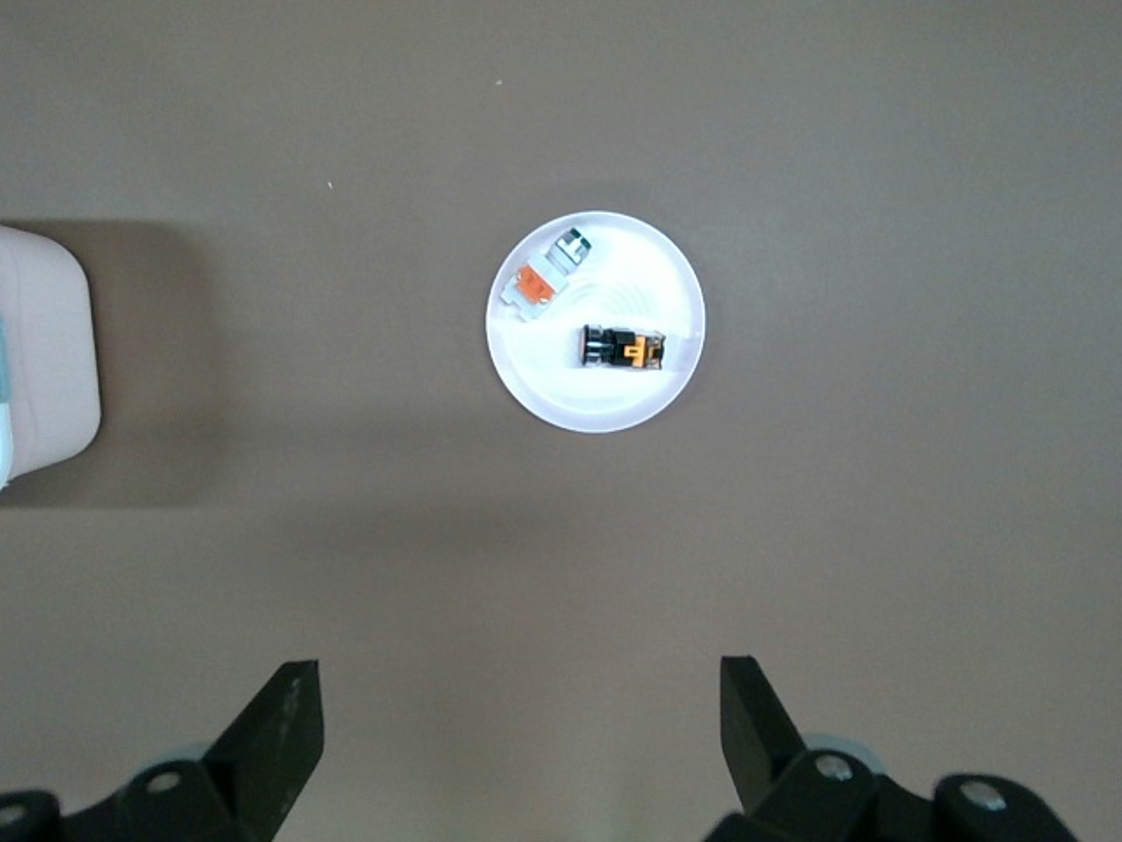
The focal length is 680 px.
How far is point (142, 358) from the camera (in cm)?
60.8
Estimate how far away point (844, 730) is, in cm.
63.1
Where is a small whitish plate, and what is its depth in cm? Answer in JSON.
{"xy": [637, 281], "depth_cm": 57.8}
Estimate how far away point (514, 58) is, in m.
0.560
